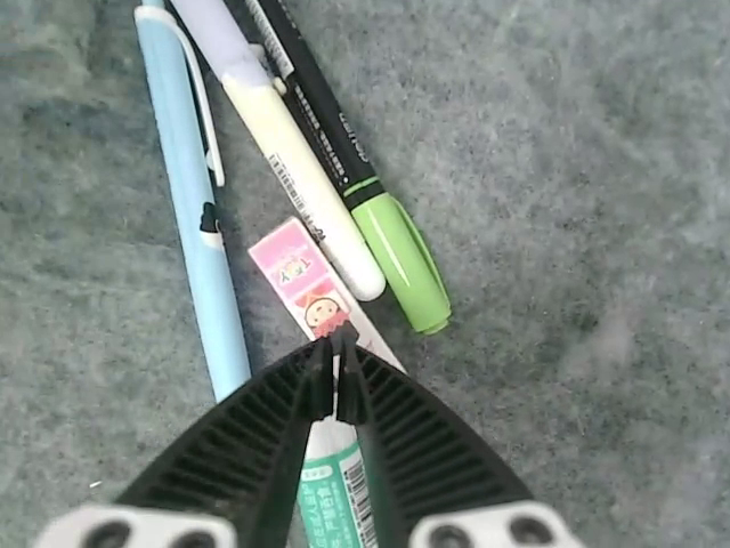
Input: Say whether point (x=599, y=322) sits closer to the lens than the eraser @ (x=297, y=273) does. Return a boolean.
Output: False
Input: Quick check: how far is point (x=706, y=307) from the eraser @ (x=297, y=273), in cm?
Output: 12.4 centimetres
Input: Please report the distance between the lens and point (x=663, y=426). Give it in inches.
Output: 6.1 inches
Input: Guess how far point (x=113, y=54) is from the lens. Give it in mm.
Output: 145 millimetres
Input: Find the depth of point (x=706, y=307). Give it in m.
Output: 0.158 metres
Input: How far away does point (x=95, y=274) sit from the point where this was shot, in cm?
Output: 14.5 centimetres
